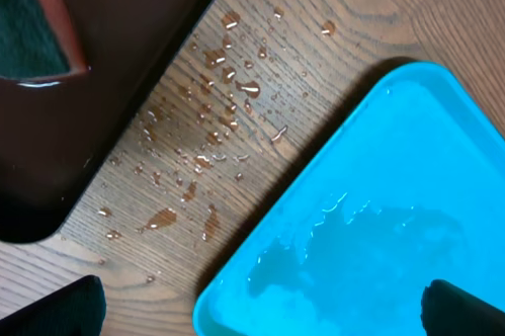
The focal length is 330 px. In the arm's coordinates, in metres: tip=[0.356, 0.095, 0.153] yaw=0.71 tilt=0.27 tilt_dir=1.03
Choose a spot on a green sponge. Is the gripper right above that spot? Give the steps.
Green sponge: pixel (14, 40)
Spot straight below the gripper: (207, 145)
Gap right in the picture ~ -0.097 m
Gap up in the picture ~ 0.070 m
Picture right, in the arm's axes = (cos(yaw), sin(yaw)) = (cos(0.71), sin(0.71)) = (0.758, 0.652)
Picture up, in the arm's axes = (-sin(yaw), cos(yaw)) = (-0.652, 0.758)
Move = gap right * picture right + gap up * picture up = -0.097 * (0.758, 0.652) + 0.070 * (-0.652, 0.758) = (-0.119, -0.010) m
Goal = tip + move = (0.356, 0.095) + (-0.119, -0.010) = (0.237, 0.085) m
Length of the move = sqrt((-0.119)**2 + (-0.010)**2) = 0.119 m
Lined up (within 0.02 m)? 0.119 >= 0.02, so no
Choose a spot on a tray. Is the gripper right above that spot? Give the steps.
Tray: pixel (263, 324)
Spot straight below the gripper: (207, 145)
Gap right in the picture ~ 0.043 m
Gap up in the picture ~ -0.180 m
Picture right, in the arm's axes = (cos(yaw), sin(yaw)) = (cos(0.71), sin(0.71)) = (0.758, 0.652)
Picture up, in the arm's axes = (-sin(yaw), cos(yaw)) = (-0.652, 0.758)
Move = gap right * picture right + gap up * picture up = 0.043 * (0.758, 0.652) + (-0.180) * (-0.652, 0.758) = (0.150, -0.108) m
Goal = tip + move = (0.356, 0.095) + (0.150, -0.108) = (0.506, -0.013) m
Length of the move = sqrt(0.150**2 + (-0.108)**2) = 0.185 m
Lined up (within 0.02 m)? 0.185 >= 0.02, so no
